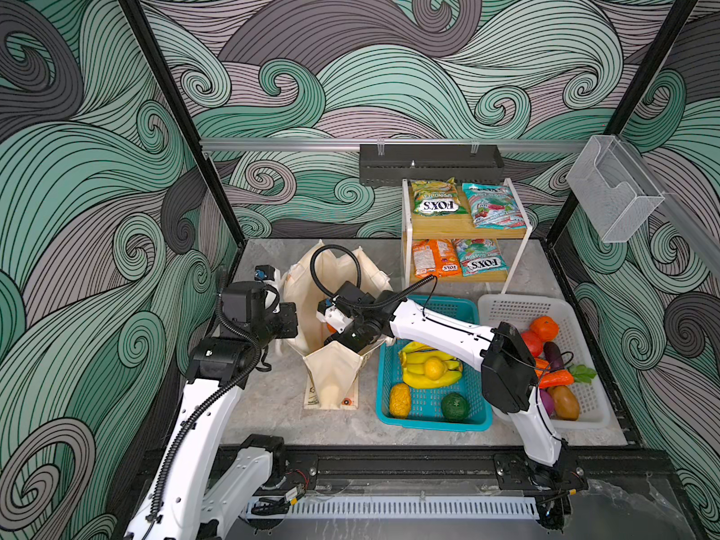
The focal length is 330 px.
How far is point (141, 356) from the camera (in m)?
0.773
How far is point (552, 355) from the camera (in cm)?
90.1
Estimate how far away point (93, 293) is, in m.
0.643
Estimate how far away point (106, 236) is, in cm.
67.4
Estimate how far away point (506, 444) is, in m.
0.799
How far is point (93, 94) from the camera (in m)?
0.641
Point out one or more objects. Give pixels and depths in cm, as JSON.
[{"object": "white wooden two-tier shelf", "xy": [476, 231], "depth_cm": 78.5}, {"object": "yellow textured pineapple fruit", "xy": [400, 398], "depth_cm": 81.2}, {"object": "yellow green Fox's candy bag", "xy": [429, 197], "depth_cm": 81.7}, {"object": "orange fruit in white basket", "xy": [544, 327], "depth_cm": 92.9}, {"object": "teal red candy bag", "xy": [495, 207], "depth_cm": 79.0}, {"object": "green avocado", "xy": [455, 407], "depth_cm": 79.2}]
